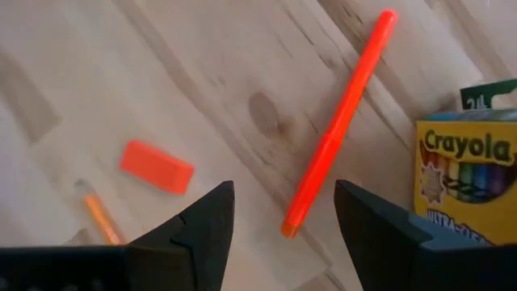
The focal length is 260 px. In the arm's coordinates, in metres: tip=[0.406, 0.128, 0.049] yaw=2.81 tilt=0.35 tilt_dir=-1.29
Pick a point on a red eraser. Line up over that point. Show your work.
Red eraser: at (146, 162)
Spot straight below the gripper: (298, 170)
Gap right in the image ≈ -0.098 m
Gap up in the image ≈ 0.003 m
Image right, in the arm's axes = (cos(yaw), sin(yaw)) = (cos(2.81), sin(2.81)) = (-0.946, 0.326)
Image up, in the arm's axes = (-sin(yaw), cos(yaw)) = (-0.326, -0.946)
Move = gap right × image right + gap up × image up = -0.098 × (-0.946, 0.326) + 0.003 × (-0.326, -0.946) = (0.092, -0.035) m
New position = tip + move = (0.406, 0.128) + (0.092, -0.035) = (0.498, 0.093) m
Length of the move = √(0.092² + (-0.035)²) = 0.098 m
Lined up to begin with (within 0.02 m)? 0.098 ≥ 0.02, so no
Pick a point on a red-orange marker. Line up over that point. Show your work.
Red-orange marker: at (331, 141)
Spot straight below the gripper: (298, 170)
Gap right in the image ≈ 0.019 m
Gap up in the image ≈ 0.018 m
Image right, in the arm's axes = (cos(yaw), sin(yaw)) = (cos(2.81), sin(2.81)) = (-0.946, 0.326)
Image up, in the arm's axes = (-sin(yaw), cos(yaw)) = (-0.326, -0.946)
Move = gap right × image right + gap up × image up = 0.019 × (-0.946, 0.326) + 0.018 × (-0.326, -0.946) = (-0.024, -0.011) m
New position = tip + move = (0.406, 0.128) + (-0.024, -0.011) = (0.382, 0.117) m
Length of the move = √((-0.024)² + (-0.011)²) = 0.026 m
Lined up to begin with (within 0.02 m)? 0.026 ≥ 0.02, so no
